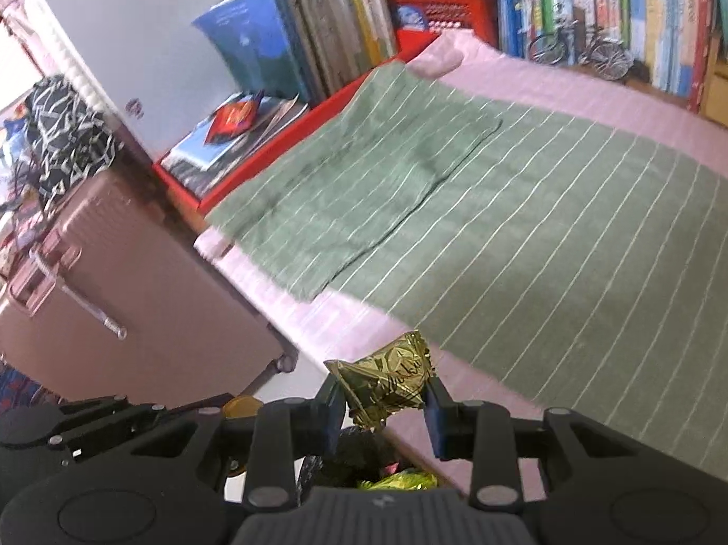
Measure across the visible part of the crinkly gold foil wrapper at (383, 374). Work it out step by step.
Actual size ≈ 2.3 cm
Edges: (375, 351), (397, 411)
Size in the image = √((397 − 375)² + (411 − 351)²) = 64 px
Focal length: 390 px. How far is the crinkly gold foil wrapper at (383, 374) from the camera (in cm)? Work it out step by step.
Depth = focal length × actual size ÷ size in the image = 390 × 2.3 ÷ 64 = 14.0 cm
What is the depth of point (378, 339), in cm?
34.6
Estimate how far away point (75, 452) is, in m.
0.13
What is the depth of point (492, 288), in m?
0.34
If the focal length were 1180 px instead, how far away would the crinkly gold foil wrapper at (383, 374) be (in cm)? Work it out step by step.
Depth = focal length × actual size ÷ size in the image = 1180 × 2.3 ÷ 64 = 42.4 cm
